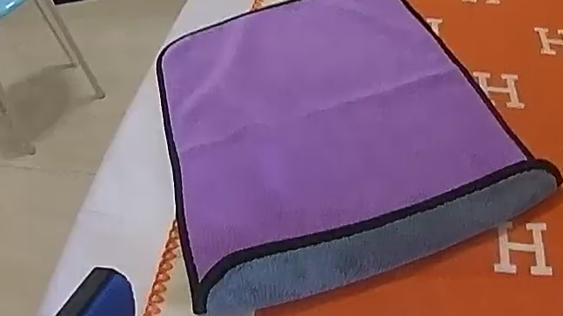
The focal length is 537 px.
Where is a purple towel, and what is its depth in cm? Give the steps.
Pixel: (332, 128)
Edges: (172, 188), (482, 89)
Size in pixels = sqrt((482 - 172)^2 + (188 - 89)^2) = 325 px
Real size ≈ 29.4 cm
Depth = focal length * real size / size in pixels = 537 * 29.4 / 325 = 48.6 cm
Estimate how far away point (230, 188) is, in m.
0.426
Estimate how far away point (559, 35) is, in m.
0.563
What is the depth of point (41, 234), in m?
1.291
